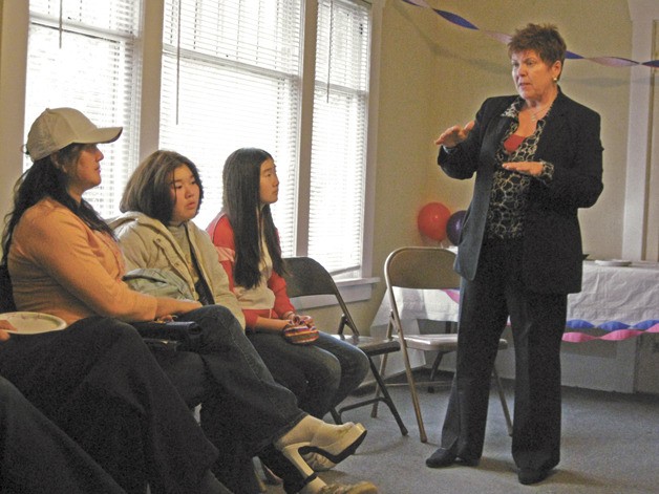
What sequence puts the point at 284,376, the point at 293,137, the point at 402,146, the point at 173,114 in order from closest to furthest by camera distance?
the point at 284,376 → the point at 173,114 → the point at 293,137 → the point at 402,146

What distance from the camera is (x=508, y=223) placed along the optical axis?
11.1ft

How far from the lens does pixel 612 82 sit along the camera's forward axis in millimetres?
5449

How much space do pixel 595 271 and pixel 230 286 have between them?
2.27 meters

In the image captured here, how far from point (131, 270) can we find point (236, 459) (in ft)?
2.21

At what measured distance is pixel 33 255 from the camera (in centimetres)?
249

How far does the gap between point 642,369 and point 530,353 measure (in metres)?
2.08

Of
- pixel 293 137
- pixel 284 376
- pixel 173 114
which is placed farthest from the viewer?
pixel 293 137

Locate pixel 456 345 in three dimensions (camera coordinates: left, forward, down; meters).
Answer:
(-0.53, 3.90, 0.41)

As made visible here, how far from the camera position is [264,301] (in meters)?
3.43

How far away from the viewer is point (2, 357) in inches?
88.1

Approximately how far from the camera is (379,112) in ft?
17.8

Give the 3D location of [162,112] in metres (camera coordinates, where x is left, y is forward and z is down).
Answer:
(0.69, 3.88, -0.55)

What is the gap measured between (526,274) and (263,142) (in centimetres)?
170

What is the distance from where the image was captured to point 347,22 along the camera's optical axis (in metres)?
5.14

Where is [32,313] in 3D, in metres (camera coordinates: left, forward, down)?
(0.75, 2.40, 0.17)

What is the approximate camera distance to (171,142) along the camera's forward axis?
3.94 metres

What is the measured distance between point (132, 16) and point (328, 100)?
156 cm

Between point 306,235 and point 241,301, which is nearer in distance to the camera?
point 241,301

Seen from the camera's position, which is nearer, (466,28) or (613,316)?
(613,316)

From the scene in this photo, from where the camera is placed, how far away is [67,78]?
3.41 m

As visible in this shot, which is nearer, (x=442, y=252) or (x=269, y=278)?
(x=269, y=278)

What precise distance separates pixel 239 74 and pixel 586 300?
209 cm
